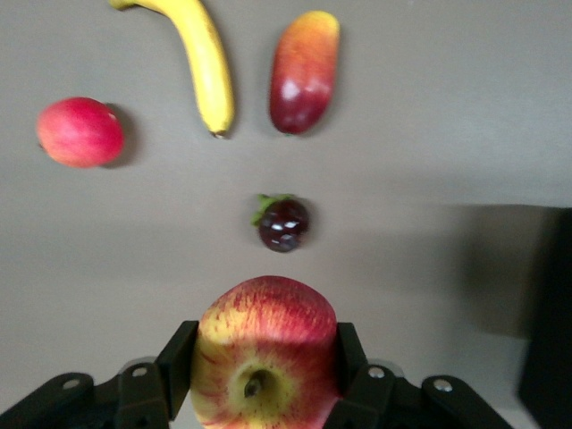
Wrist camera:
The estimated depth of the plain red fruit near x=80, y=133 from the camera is 34.7 centimetres.
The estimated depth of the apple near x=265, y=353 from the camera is 13.6 centimetres.
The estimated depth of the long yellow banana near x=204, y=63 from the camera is 35.0 centimetres.
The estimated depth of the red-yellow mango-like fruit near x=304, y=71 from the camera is 33.0 centimetres.
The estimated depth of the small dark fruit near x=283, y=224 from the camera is 36.2 centimetres.
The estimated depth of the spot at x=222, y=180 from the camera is 41.1 centimetres.
